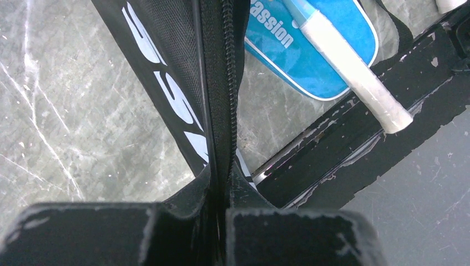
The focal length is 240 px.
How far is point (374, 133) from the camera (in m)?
0.309
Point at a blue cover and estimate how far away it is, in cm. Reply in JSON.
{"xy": [276, 42], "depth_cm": 25.5}
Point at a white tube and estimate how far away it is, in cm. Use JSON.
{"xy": [394, 117], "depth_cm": 25.8}
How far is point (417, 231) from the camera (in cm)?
35.1
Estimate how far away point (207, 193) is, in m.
0.089
